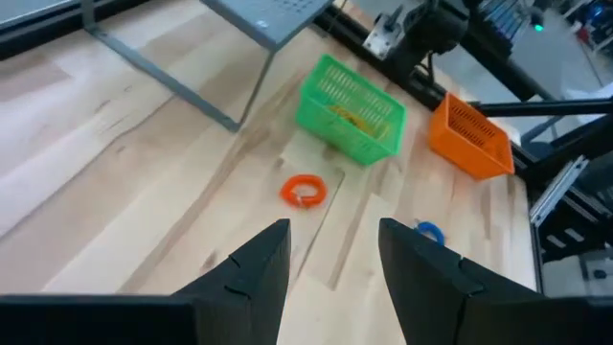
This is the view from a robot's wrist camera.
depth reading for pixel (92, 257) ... 25 cm
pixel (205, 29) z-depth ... 45 cm
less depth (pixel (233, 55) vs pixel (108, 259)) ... pixel (108, 259)
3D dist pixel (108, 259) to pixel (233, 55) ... 31 cm
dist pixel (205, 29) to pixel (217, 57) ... 6 cm
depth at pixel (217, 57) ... 43 cm
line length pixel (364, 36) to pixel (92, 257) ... 57 cm
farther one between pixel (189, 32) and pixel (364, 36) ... pixel (364, 36)
